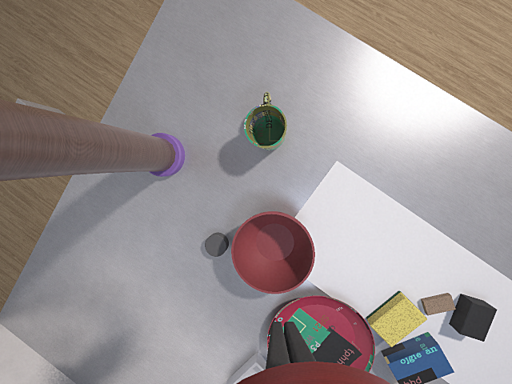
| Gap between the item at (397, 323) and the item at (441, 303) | 0.8 cm |
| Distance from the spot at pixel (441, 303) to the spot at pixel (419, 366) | 12.1 cm |
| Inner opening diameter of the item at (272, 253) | 14.1 cm |
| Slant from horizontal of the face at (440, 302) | 1° |
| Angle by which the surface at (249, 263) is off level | 63° |
